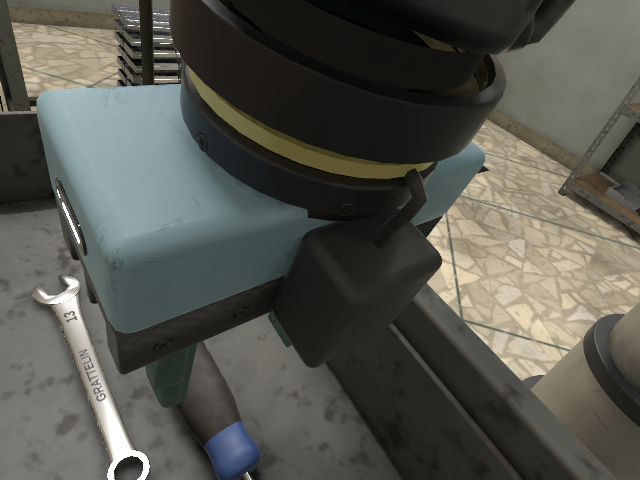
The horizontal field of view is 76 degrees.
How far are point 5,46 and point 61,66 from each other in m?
1.31

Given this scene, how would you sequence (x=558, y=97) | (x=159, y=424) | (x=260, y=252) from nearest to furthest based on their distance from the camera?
1. (x=260, y=252)
2. (x=159, y=424)
3. (x=558, y=97)

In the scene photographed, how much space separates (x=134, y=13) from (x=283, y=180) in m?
2.29

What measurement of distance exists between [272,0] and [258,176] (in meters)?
0.03

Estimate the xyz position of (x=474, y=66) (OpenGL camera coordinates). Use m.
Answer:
(0.028, 0.032, -0.076)

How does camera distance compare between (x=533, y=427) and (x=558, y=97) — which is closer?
(x=533, y=427)

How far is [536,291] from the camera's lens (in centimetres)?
169.1

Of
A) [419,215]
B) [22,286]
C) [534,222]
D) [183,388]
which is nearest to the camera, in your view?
[419,215]

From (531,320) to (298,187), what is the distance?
5.582 feet

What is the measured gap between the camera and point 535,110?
2960 mm

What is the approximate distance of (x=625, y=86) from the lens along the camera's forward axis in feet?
8.18

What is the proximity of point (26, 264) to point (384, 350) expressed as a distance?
279 mm

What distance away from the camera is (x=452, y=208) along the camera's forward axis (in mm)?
2057

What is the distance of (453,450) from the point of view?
0.22 metres

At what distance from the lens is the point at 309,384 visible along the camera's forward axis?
29.4cm

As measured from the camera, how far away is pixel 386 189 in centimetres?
8.3

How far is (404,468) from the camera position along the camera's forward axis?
10.04 inches

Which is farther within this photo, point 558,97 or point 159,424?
point 558,97

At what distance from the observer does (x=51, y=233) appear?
34.7 centimetres

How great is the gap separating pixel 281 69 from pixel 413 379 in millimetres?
209

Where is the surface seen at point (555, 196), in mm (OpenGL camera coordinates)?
(1403, 259, -2447)

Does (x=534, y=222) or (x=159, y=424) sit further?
(x=534, y=222)

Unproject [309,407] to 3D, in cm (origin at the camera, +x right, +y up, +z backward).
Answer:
(-0.7, -11.5, -28.1)
